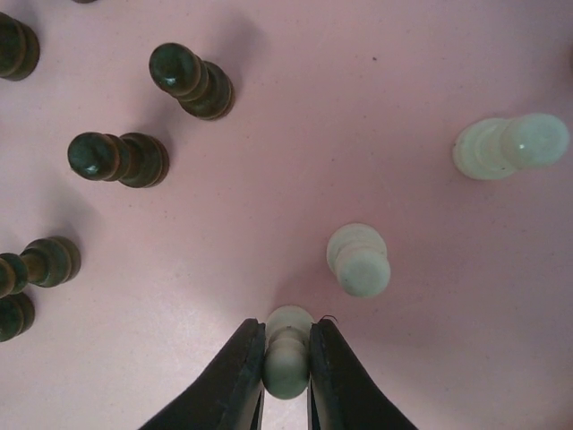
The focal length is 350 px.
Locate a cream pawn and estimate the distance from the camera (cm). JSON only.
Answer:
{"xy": [286, 357], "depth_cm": 8.0}

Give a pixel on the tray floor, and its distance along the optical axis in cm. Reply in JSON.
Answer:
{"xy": [295, 179], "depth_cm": 10.1}

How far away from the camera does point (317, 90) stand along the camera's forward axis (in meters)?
0.097

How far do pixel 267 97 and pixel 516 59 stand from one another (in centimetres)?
6.6

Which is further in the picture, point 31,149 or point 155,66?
point 31,149

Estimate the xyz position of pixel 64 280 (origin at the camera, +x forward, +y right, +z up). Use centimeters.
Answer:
(10.7, -6.9, -2.1)

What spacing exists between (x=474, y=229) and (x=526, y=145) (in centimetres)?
3.3

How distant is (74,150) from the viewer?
0.079 m

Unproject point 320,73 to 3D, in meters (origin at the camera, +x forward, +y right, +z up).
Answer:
(0.097, 0.009, 0.039)

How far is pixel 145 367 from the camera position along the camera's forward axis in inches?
4.43

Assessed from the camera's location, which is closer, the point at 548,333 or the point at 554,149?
the point at 554,149

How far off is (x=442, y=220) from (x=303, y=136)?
0.045 metres

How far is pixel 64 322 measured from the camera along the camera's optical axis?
114 mm

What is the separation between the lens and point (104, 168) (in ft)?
0.264

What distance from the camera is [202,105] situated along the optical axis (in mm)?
90

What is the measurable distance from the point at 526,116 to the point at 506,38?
35mm

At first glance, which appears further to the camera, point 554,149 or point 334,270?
point 334,270

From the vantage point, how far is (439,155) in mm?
95

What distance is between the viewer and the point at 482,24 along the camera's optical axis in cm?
9.0
